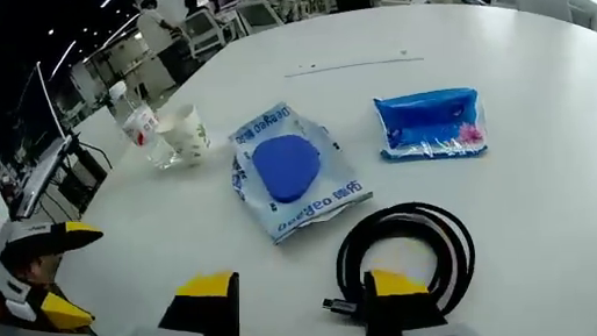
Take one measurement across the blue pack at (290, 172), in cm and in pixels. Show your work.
Actual size ≈ 12.5 cm
Endpoints: (246, 204), (334, 141)
Size in the image = √((334 − 246)² + (204 − 141)²) = 108 px
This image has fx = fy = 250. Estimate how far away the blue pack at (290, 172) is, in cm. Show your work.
Depth = focal length × actual size / size in the image = 250 × 12.5 / 108 = 28.9 cm
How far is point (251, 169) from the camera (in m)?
0.309
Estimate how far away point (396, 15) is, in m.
0.665
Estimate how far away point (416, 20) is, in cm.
59.2
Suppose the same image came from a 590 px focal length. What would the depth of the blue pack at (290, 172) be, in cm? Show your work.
Depth = focal length × actual size / size in the image = 590 × 12.5 / 108 = 68.3 cm
